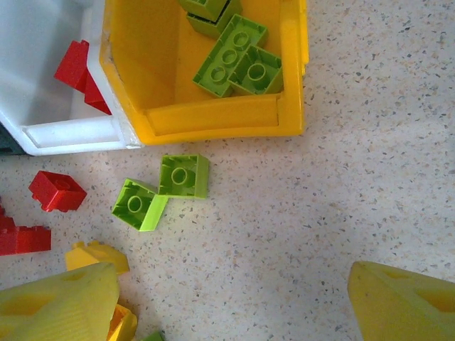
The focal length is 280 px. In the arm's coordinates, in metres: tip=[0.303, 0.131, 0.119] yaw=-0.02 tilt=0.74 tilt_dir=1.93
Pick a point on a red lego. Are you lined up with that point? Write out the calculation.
Red lego: at (57, 192)
Going straight down, the gripper lands at: (282, 254)
Error right in the picture ≈ -0.180 m
Error up in the picture ≈ 0.049 m
Picture right, in the arm's axes = (cos(yaw), sin(yaw)) = (cos(-0.02), sin(-0.02)) = (1.000, -0.020)
Picture up, in the arm's axes = (-sin(yaw), cos(yaw)) = (0.020, 1.000)
Move = error right × picture right + error up × picture up = -0.180 × (1.000, -0.020) + 0.049 × (0.020, 1.000) = (-0.179, 0.053) m
Target = tip + move = (0.303, 0.131) + (-0.179, 0.053) = (0.124, 0.184) m
Distance to move = √((-0.179)² + 0.053²) = 0.187 m
Lined up (within 0.02 m)? 0.187 ≥ 0.02, so no
